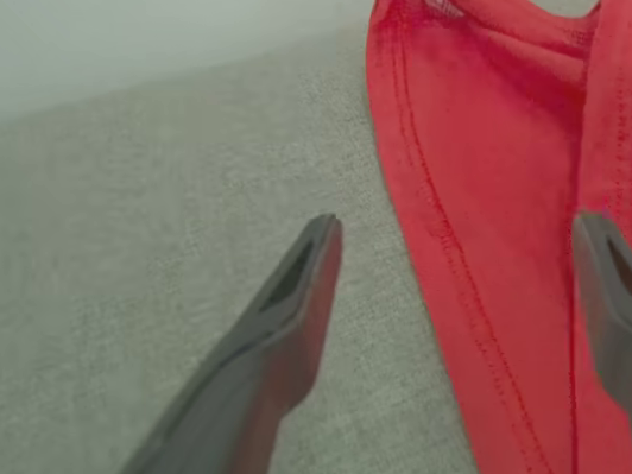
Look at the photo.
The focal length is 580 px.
Prompt: How much distance lies between the spot at (509, 393) and the spot at (392, 11), point to point in metres? Return JSON.
Response: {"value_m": 0.182}

Prompt: distance the spot at (89, 395) and the spot at (187, 33)
I need it in metres. Return JSON.
Response: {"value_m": 0.323}

Prompt: Is the spot at (89, 395) nearer to the camera than the spot at (207, 101), or the other way round? Return JSON.
Response: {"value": "spot at (89, 395)"}

Prompt: What depth would a depth sensor at the camera report for the spot at (194, 251) in metres? Return JSON.
Response: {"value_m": 0.212}

Prompt: Tell me how far into the scene the spot at (1, 280) sits, measured from the camera. I need it in metres. Return JSON.
Response: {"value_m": 0.218}

Prompt: between the spot at (187, 33) and the spot at (509, 393) which is further from camera
Return JSON.
Response: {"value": "spot at (187, 33)"}

Prompt: Depth to the spot at (392, 11), please. I need it in metres. Return JSON.
Response: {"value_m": 0.258}

Prompt: How far is the spot at (194, 251) located from the spot at (207, 101) in metres? Return JSON.
Response: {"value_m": 0.098}

